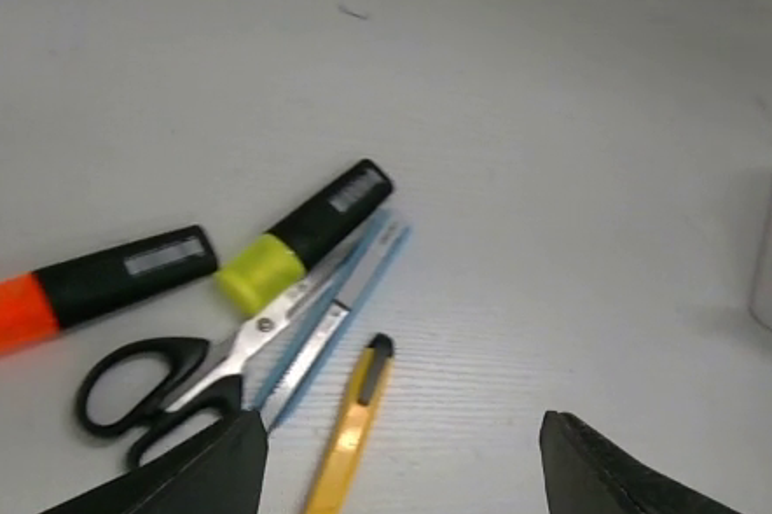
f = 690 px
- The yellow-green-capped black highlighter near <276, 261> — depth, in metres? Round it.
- It's 0.31 m away.
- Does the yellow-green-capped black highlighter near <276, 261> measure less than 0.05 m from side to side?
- yes
